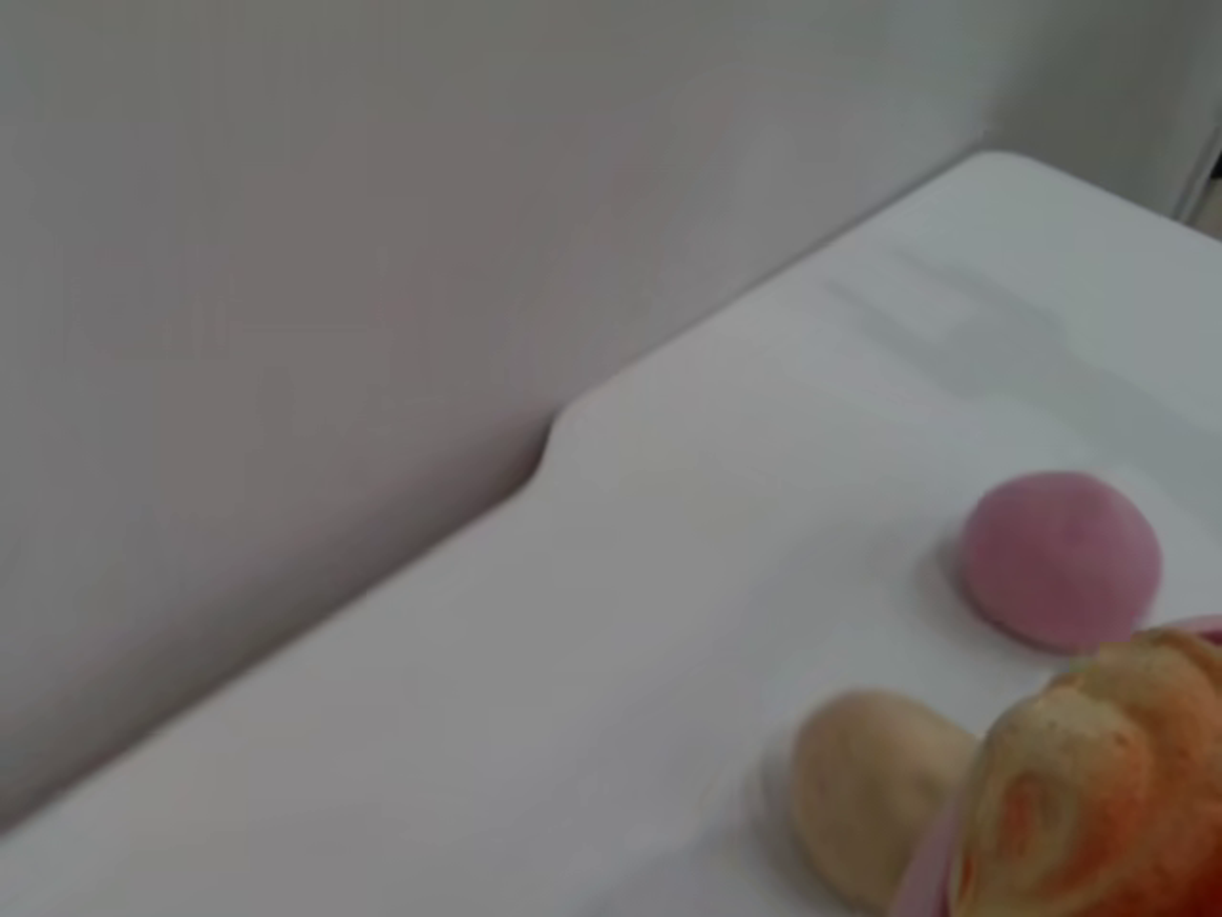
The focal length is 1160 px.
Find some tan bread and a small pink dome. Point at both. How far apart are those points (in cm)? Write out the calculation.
Tan bread: pixel (881, 763), depth ≈ 31.7 cm
Small pink dome: pixel (1058, 553), depth ≈ 39.2 cm
Offset across the image ≈ 9.3 cm
Depth offset = 39.2 - 31.7 = 7.5 cm
Total distance = sqrt(offset across the image^2 + depth offset^2) = sqrt(9.3^2 + 7.5^2) = 11.9 cm
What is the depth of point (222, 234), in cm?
30.9
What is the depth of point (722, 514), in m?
0.443
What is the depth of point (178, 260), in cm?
30.3
